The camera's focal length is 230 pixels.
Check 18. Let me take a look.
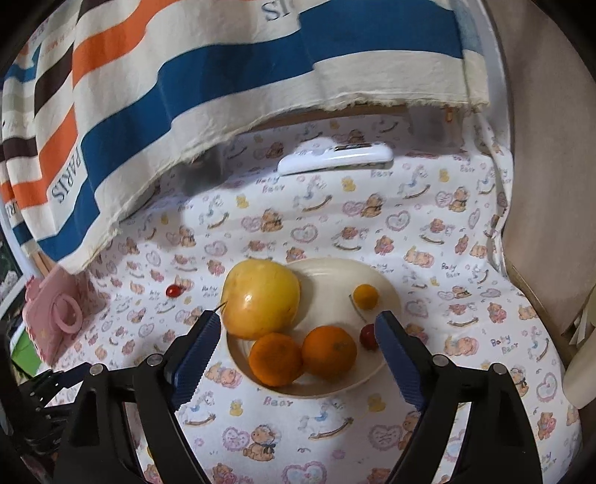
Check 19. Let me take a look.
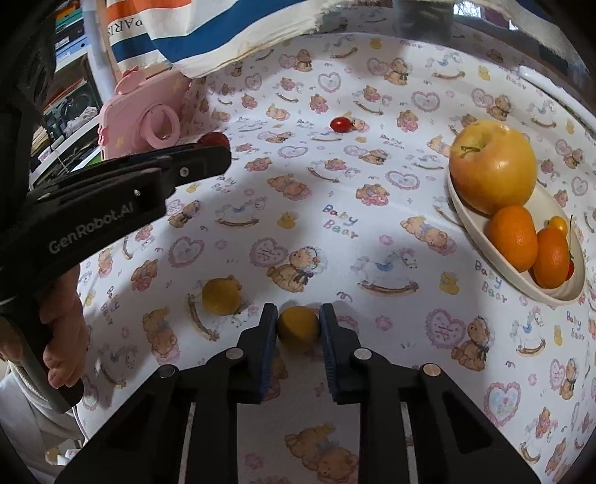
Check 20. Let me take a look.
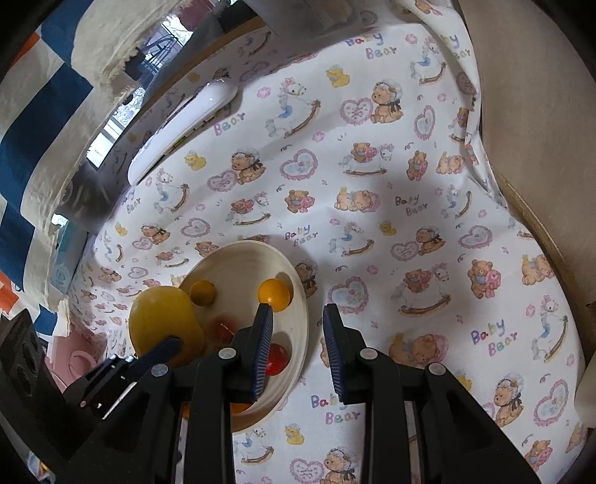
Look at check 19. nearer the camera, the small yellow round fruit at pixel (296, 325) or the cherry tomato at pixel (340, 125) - the small yellow round fruit
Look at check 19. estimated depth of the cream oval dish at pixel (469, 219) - 132 millimeters
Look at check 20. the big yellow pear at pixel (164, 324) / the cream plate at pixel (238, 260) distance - 105 millimeters
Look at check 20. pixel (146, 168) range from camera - 165 millimeters
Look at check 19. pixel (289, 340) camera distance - 110 millimeters
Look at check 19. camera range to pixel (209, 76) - 339 millimeters
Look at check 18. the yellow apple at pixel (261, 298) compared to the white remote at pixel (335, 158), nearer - the yellow apple
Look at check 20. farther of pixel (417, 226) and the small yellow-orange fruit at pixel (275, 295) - pixel (417, 226)
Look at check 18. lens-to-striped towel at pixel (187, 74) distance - 150 millimeters
